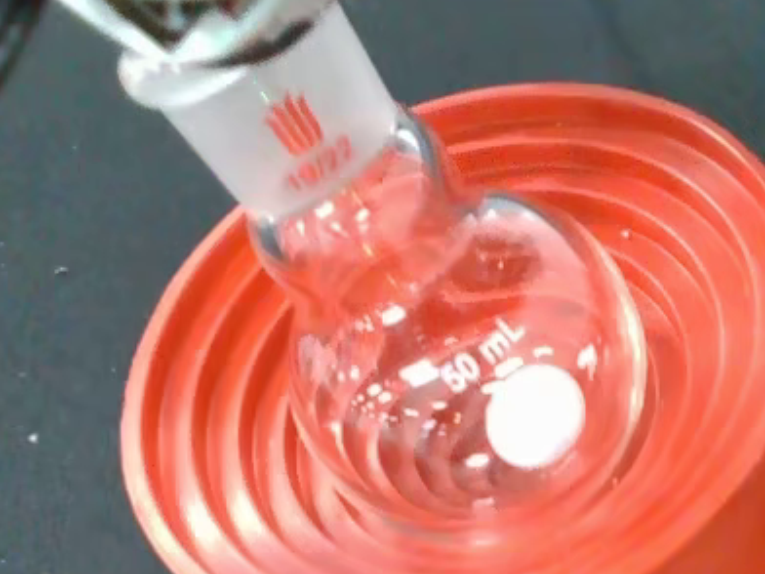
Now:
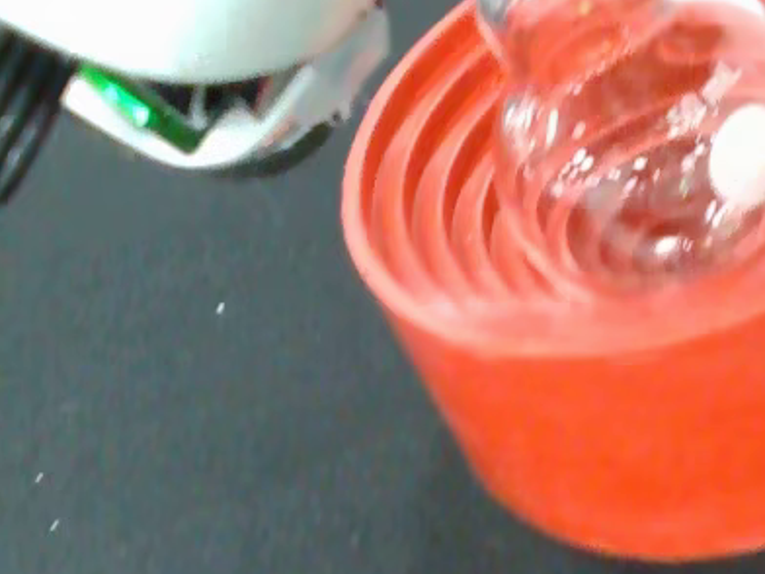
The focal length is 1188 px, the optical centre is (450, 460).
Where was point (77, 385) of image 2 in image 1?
out of view
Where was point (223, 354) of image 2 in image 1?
[38, 502]
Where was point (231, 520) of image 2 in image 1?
out of view
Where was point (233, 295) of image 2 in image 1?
[54, 432]
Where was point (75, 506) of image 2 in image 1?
out of view
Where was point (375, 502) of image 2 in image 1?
out of view
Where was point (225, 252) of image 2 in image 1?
[51, 379]
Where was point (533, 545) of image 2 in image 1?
out of view
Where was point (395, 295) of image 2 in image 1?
[176, 545]
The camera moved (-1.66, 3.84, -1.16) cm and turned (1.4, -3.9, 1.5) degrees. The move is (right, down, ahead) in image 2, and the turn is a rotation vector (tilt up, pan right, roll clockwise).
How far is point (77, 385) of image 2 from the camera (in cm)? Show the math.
In image 1: out of view, so can't triangulate
Depth by eye ≈ 26.2 cm
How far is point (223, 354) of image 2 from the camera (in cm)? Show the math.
In image 1: (38, 502)
Lens distortion: small
With the camera's turn undone = (38, 502) rotated by (-1.4, 3.9, -1.5) degrees = (128, 539)
Disparity in y = 539 − 354 = 185 px
Pixels from centre = 539 − 460 = 79 px
Depth = (focal length × move down − pixels from centre × move ahead) / disparity = (1188 × 3.84 − 79 × (-1.16)) / 185 = (4561.92 − (-91.64)) / 185 = 4653.56 / 185 = 25.2 cm
